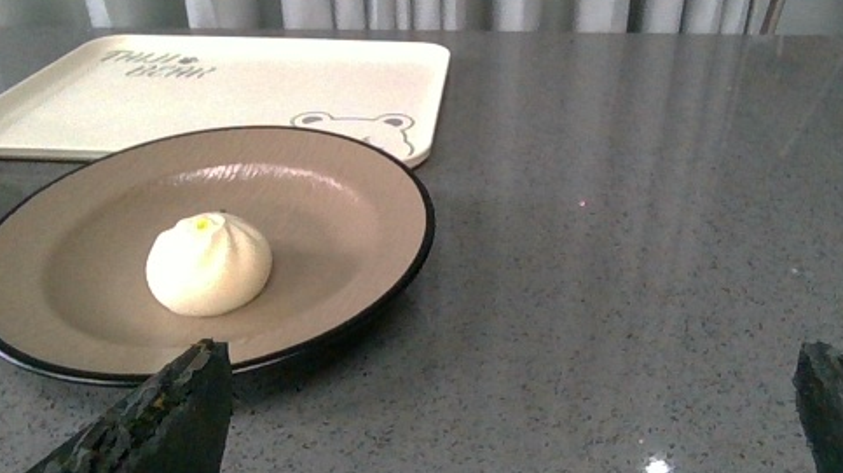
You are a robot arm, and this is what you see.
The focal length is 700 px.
How far sideways must you move the gripper to be aligned with the plate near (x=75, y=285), in centimetres? 18.7 to the left
How far should I advance the hand so its fingertips are level with the plate, in centimetres? Digits only. 19.6
